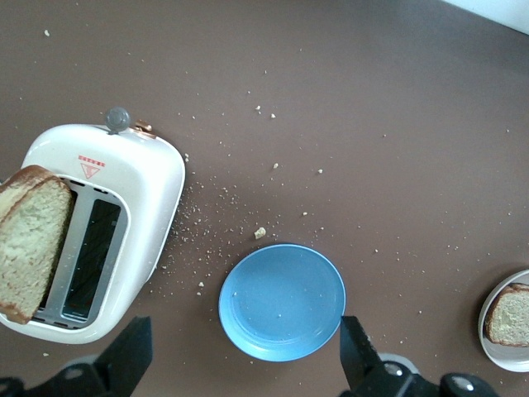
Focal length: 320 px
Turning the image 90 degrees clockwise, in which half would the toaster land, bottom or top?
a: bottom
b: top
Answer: b
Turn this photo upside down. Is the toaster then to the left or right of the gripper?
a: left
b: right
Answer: b
